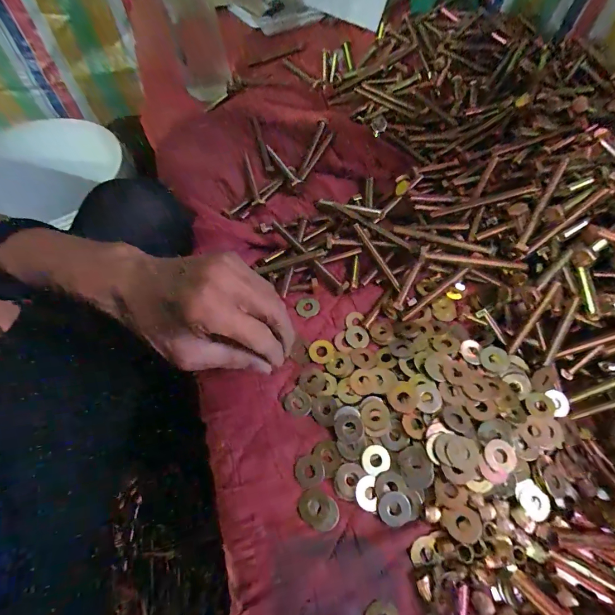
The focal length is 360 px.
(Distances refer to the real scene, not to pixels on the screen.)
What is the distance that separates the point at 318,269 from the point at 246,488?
0.716ft

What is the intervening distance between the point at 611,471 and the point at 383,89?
0.564 metres

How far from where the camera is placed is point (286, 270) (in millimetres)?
379

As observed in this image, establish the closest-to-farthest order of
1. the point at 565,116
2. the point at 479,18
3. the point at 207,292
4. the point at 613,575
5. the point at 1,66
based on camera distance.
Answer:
1. the point at 207,292
2. the point at 613,575
3. the point at 565,116
4. the point at 479,18
5. the point at 1,66

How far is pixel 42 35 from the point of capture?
2.432ft

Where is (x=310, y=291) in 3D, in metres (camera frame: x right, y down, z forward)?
(0.003, -0.017, 0.375)

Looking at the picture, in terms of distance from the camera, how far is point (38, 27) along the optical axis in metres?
0.722

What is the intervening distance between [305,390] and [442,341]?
5.63 inches

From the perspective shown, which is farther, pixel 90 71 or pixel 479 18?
pixel 90 71

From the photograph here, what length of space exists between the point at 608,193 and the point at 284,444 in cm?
36.5

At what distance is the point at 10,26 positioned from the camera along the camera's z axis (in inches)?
27.89

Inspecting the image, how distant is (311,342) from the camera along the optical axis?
13.80 inches

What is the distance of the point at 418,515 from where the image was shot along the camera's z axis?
28.0cm

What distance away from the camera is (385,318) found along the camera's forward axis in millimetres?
367

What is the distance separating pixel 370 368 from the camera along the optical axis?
0.336 meters

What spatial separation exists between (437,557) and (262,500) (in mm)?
140

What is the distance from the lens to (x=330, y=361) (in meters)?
0.343

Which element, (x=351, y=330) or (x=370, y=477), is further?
(x=351, y=330)

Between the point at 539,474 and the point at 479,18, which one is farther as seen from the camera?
the point at 479,18

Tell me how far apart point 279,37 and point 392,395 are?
0.647m

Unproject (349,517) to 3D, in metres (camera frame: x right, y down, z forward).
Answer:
(0.033, 0.165, 0.280)

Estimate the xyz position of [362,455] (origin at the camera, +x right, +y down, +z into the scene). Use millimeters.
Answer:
(46, 124, 299)

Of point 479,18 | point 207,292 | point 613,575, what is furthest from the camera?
point 479,18
